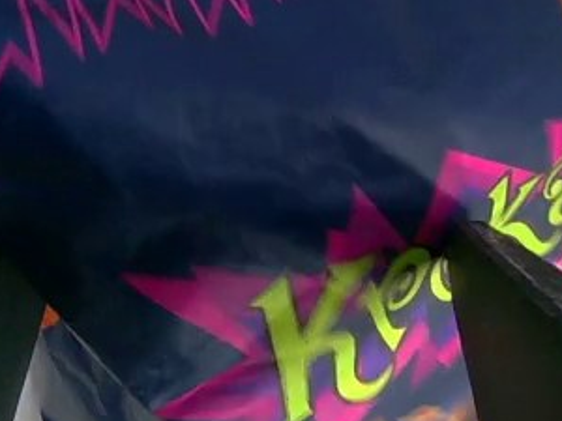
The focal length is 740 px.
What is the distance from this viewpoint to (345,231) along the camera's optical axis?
0.128 metres

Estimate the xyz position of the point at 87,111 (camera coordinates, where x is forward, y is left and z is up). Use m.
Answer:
(0.098, 0.026, 0.013)

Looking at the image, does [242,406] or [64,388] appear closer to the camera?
[242,406]

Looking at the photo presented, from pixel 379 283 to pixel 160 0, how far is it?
0.219ft

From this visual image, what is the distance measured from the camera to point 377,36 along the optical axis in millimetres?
123

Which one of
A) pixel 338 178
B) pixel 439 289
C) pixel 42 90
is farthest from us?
pixel 439 289

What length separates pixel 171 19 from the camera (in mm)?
103

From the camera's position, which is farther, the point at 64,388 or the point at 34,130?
the point at 64,388

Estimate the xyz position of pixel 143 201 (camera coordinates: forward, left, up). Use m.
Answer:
(0.107, 0.020, 0.001)

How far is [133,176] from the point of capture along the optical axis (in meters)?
0.104

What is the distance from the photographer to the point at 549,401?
0.318 feet

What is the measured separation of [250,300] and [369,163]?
0.101 ft

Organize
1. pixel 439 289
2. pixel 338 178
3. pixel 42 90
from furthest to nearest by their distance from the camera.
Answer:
pixel 439 289, pixel 338 178, pixel 42 90

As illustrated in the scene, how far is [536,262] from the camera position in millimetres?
116

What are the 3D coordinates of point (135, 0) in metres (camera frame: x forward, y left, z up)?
(0.100, 0.020, 0.029)

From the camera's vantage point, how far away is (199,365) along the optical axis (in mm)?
128

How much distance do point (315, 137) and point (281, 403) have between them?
5.3 centimetres

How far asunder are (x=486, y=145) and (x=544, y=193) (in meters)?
0.028

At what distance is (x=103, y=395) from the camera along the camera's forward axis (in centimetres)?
15.4

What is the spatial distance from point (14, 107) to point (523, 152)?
0.098 meters

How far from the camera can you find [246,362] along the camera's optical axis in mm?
132

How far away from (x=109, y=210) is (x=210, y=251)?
0.061ft

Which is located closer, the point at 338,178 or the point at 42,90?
the point at 42,90
